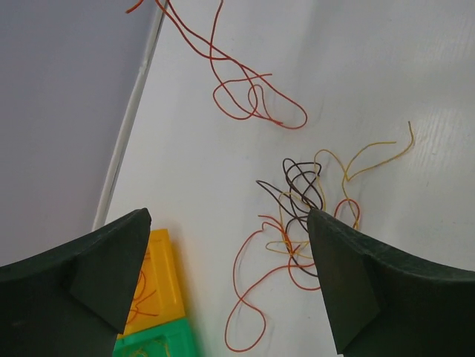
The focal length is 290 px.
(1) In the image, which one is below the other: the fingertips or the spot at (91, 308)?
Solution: The spot at (91, 308).
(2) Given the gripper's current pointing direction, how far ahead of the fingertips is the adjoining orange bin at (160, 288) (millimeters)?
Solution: 48 millimeters.
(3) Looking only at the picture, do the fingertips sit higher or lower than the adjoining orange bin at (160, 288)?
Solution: Higher.
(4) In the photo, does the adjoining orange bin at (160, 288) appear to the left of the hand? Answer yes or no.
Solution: Yes.
